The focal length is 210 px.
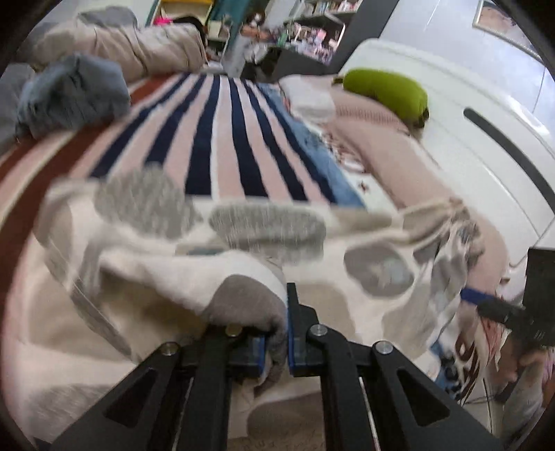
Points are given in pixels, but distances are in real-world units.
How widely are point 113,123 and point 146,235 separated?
32.4cm

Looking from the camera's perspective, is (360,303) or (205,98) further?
(205,98)

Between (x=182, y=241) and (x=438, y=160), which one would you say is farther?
(x=438, y=160)

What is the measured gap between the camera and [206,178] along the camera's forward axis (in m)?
0.254

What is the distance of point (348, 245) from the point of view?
24.8cm

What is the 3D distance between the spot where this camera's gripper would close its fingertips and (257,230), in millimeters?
80

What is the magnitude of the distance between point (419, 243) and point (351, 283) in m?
0.197

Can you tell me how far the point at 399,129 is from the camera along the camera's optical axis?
618 mm

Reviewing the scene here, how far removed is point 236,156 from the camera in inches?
12.57

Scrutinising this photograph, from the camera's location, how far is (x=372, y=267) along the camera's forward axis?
9.46 inches

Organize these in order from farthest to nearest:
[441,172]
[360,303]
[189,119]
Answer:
[441,172] > [189,119] > [360,303]

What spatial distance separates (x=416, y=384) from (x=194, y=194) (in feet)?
0.814

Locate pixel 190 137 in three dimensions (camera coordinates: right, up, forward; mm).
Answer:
(-145, 163, 315)

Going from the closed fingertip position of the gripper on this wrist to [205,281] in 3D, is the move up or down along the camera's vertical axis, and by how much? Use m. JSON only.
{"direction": "up", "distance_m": 0.018}

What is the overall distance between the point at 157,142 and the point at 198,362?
0.327m

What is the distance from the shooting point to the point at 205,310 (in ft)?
0.235

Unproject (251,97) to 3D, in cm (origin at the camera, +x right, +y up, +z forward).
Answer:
(-8.8, 49.3, 65.3)

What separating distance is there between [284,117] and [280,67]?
79.4 cm

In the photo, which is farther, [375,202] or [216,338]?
[375,202]

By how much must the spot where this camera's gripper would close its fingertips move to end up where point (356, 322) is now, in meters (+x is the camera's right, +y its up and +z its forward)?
(0.075, -0.047, 0.044)

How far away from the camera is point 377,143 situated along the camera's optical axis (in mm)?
493

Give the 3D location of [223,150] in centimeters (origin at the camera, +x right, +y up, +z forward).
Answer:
(-8.6, 13.7, 32.2)

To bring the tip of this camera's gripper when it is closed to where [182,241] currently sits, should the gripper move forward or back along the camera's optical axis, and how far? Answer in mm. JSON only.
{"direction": "forward", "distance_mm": 19}

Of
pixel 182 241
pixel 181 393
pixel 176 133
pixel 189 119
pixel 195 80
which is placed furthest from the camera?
pixel 195 80

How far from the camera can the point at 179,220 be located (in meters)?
0.157

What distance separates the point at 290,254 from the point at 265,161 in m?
0.198

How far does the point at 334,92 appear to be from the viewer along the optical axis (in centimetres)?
65.7
